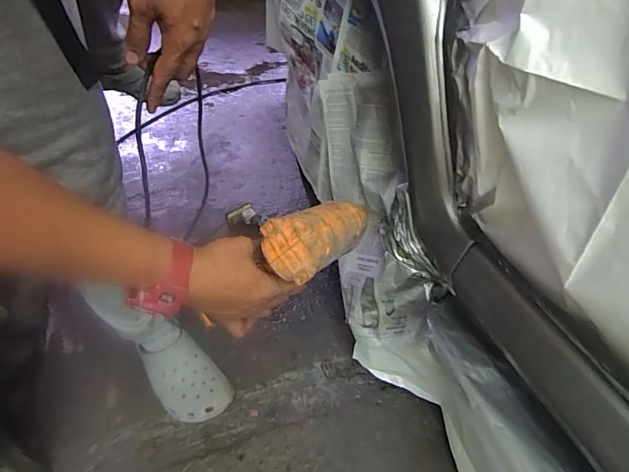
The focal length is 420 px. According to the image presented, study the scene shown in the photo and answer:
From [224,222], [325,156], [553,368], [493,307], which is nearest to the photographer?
[553,368]

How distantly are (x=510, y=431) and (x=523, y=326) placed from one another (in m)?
0.141

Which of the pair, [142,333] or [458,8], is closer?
[458,8]

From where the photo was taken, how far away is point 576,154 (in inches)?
13.94

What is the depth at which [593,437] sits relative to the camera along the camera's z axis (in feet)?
1.428

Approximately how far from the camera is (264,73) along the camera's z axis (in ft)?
6.557

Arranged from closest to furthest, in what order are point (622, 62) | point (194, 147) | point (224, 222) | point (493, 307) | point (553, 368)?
point (622, 62) < point (553, 368) < point (493, 307) < point (224, 222) < point (194, 147)

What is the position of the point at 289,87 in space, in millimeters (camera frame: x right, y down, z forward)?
(-67, -399, 1142)

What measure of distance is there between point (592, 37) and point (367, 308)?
0.559 meters

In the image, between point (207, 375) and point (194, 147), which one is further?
point (194, 147)

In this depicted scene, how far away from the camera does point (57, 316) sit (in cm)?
95.3

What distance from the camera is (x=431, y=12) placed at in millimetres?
537

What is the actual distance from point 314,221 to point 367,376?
0.552 metres

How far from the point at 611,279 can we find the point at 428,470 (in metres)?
0.560

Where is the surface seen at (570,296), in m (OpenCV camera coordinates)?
(0.228, 0.054, 0.379)

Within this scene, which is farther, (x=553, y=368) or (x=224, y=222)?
(x=224, y=222)

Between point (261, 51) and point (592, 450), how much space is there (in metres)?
2.150

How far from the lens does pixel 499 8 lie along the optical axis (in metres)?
0.427

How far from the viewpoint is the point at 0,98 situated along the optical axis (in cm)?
42.6

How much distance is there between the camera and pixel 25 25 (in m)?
0.408

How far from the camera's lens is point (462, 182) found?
0.544 metres

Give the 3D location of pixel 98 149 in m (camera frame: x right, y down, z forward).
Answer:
(-0.263, -0.105, 0.517)

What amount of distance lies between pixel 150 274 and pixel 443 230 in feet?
1.434
